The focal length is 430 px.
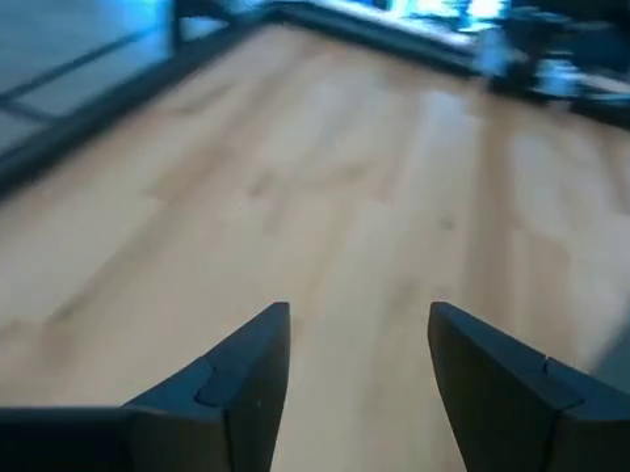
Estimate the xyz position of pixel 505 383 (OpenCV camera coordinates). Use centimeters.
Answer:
(3.1, 2.4, 6.8)

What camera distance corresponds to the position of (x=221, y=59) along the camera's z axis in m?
0.509

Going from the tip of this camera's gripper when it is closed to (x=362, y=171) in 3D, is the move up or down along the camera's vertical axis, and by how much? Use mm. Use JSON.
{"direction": "up", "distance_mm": 80}

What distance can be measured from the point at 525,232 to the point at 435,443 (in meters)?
0.217

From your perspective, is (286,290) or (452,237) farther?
(452,237)

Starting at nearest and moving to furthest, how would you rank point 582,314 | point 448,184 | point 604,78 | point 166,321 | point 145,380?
point 145,380 < point 166,321 < point 582,314 < point 448,184 < point 604,78

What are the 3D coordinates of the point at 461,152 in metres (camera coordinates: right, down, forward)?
(0.155, -0.088, 0.444)

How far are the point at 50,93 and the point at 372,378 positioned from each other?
2.243m

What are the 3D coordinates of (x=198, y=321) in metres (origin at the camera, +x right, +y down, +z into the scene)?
(-0.069, 0.052, 0.256)

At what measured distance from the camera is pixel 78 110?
361mm

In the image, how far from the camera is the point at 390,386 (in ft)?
0.803

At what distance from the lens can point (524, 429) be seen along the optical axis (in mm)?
64

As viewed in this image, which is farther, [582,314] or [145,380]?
[582,314]

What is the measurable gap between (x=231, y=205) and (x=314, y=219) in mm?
65

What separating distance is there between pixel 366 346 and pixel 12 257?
8.95 inches

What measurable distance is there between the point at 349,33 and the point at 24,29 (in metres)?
2.529

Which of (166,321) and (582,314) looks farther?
(582,314)

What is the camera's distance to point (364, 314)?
278mm

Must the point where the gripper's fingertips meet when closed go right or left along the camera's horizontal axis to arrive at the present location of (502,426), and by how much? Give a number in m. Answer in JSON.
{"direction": "right", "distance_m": 0.018}

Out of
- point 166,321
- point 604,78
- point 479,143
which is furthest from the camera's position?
point 604,78

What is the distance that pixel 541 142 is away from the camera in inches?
19.28

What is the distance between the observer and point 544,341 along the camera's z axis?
0.284 meters

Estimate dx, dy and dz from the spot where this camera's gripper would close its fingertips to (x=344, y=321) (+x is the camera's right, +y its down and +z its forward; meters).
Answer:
(0.005, 0.035, 0.162)

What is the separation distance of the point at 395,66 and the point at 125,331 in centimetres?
49.2

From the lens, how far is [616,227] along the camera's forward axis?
1.286ft

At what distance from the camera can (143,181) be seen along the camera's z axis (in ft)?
1.102

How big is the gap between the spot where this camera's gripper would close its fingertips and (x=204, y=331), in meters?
0.167
